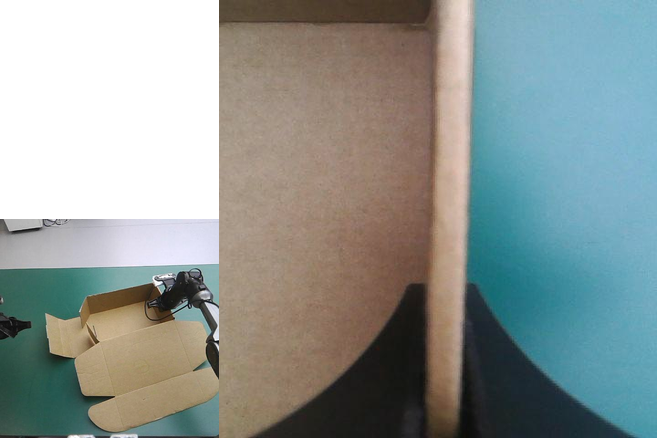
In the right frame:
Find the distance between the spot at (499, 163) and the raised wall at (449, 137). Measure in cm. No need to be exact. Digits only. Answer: 9
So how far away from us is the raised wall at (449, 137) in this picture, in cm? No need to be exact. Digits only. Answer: 7
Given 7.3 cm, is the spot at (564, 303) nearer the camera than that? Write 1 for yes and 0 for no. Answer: 0
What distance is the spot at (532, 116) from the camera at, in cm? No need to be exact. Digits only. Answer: 16
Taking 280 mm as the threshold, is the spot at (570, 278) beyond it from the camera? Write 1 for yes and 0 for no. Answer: 0
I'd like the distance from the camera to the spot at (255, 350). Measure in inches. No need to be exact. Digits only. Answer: 7
